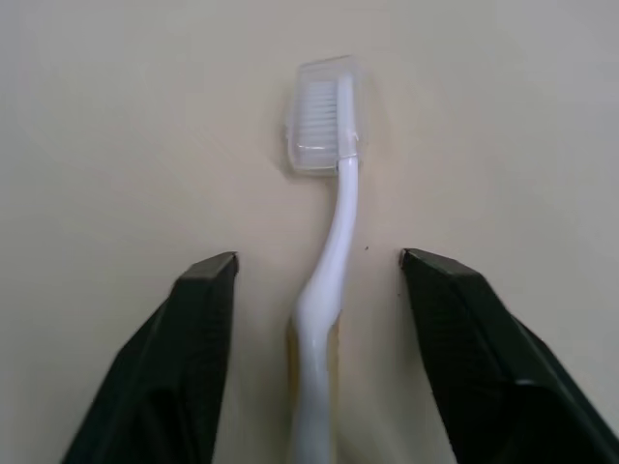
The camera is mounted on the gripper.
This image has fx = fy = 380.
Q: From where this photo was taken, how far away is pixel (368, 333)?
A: 0.094 m.
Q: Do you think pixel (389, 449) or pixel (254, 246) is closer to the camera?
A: Pixel (389, 449) is closest.
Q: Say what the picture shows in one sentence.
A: The picture shows a white toothbrush with a transparent cap on its head, between the dark fingers of a gripper and against a plain beige surface.
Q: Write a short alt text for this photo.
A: A white toothbrush with a clear head cover between two black gripper fingers.
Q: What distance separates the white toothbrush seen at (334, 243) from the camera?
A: Looks like 0.091 m.
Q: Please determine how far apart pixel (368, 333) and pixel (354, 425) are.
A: That's roughly 0.021 m.
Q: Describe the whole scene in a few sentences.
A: A white toothbrush with a clear plastic cover over its bristles is seen between two dark gripper fingers, with its head pointing toward the top of the photo. Something tan is partly visible behind its handle. The background is a plain, pale beige surface.
